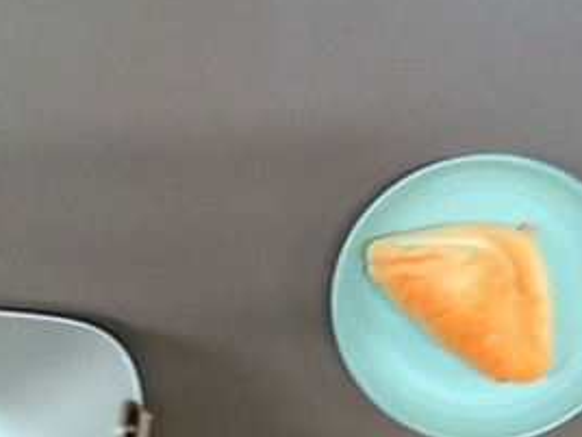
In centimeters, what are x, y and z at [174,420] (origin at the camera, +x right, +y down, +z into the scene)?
(-8.5, 14.9, 61.3)

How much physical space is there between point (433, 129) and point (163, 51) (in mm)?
177

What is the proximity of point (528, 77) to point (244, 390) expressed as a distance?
11.35 inches

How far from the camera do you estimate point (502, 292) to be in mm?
516

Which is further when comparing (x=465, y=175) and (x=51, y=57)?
(x=51, y=57)

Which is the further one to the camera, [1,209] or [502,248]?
[1,209]

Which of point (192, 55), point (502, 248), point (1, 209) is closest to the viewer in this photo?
point (502, 248)

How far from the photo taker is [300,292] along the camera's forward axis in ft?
1.893

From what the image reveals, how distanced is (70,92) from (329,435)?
29.1 cm

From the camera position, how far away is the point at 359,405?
23.14 inches

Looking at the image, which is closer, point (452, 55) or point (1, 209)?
point (452, 55)

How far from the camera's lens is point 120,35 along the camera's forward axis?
56.0 cm

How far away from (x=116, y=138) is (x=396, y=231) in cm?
19.3

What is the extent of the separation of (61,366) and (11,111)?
172 millimetres

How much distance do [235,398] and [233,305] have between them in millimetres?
71

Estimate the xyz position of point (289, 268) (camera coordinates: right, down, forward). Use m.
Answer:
(0.000, 0.035, 0.574)

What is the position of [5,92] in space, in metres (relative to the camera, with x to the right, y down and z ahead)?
(-0.183, -0.079, 0.580)

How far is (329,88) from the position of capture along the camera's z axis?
545 mm

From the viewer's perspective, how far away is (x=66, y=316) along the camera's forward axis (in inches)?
23.95

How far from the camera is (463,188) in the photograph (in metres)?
0.536

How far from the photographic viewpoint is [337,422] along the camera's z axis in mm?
593

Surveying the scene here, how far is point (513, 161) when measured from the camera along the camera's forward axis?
1.718 ft

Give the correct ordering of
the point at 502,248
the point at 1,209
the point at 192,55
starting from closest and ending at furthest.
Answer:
the point at 502,248, the point at 192,55, the point at 1,209
